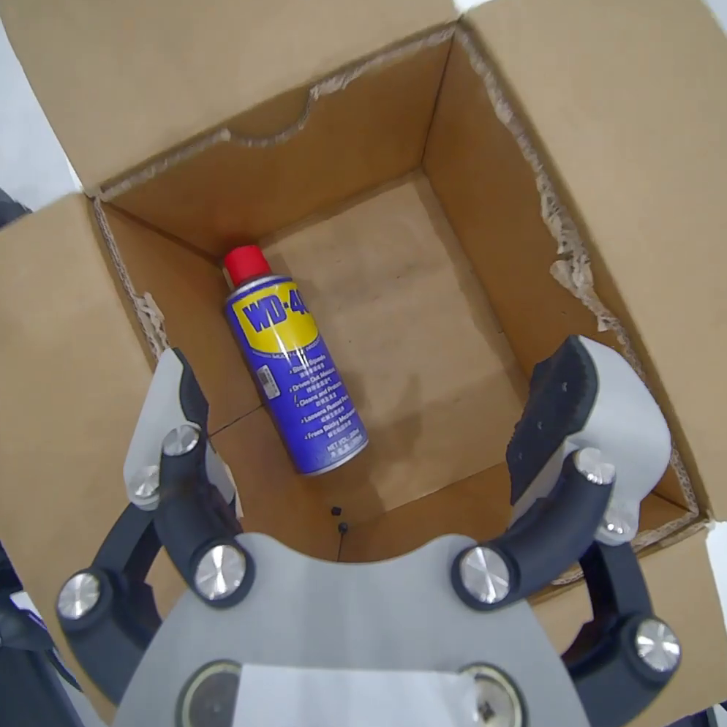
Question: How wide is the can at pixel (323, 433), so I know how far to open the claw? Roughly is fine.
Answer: 0.06 metres, roughly.

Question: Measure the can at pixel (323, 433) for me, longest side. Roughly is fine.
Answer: I'd put the can at pixel (323, 433) at 0.19 metres.

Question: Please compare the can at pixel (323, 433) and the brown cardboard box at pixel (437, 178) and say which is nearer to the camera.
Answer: That's the can.

